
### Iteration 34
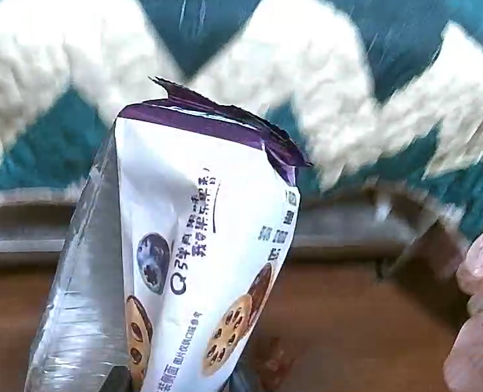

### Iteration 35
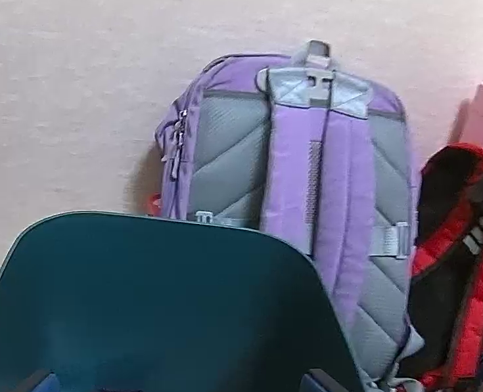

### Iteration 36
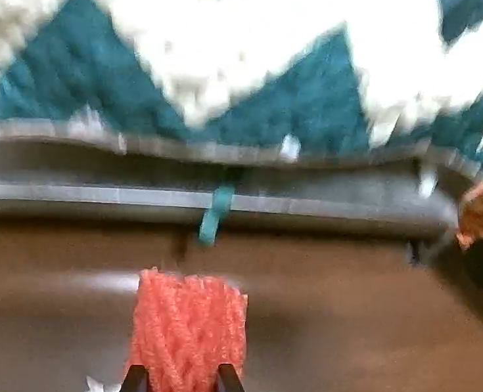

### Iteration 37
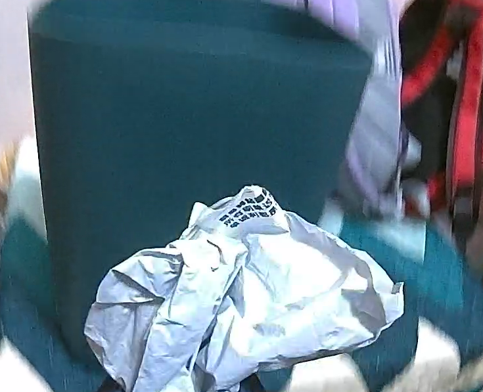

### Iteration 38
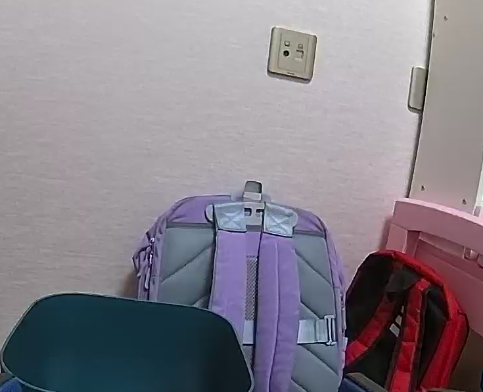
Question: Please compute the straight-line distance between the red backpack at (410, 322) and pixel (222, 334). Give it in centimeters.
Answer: roughly 36.1 cm

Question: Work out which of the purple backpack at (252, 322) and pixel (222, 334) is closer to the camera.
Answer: Pixel (222, 334) is nearer.

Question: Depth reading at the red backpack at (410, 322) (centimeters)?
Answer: I'd estimate 73.3 cm.

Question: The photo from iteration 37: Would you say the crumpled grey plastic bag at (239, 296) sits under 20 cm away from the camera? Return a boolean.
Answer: True

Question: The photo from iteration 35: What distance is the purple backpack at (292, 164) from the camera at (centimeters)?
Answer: Somewhere near 53.6 cm.

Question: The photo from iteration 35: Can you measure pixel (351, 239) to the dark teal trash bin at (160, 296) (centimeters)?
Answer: Estimated: 24.5 cm.

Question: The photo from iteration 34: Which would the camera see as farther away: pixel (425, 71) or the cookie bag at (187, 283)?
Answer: Pixel (425, 71), I'd say.

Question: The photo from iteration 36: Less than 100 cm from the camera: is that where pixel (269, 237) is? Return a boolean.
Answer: True

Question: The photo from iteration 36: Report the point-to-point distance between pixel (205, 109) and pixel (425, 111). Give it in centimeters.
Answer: About 15.4 cm apart.

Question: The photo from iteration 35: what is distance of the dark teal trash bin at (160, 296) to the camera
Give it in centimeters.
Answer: The depth is 40.6 cm.

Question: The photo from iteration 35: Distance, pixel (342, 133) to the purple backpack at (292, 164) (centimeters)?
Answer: Close to 8.1 cm.

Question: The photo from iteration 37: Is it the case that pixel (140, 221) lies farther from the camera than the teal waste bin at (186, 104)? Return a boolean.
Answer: True

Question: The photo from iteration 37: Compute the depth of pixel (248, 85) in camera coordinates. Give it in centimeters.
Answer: The camera is 25.6 cm from pixel (248, 85).

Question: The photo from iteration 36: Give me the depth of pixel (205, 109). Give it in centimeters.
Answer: 30.5 cm, roughly.

